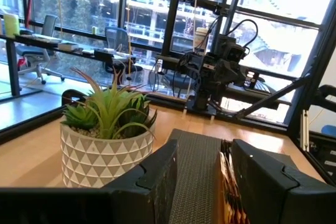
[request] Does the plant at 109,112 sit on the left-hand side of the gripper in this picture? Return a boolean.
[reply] true
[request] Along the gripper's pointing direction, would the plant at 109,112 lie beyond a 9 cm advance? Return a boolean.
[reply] true
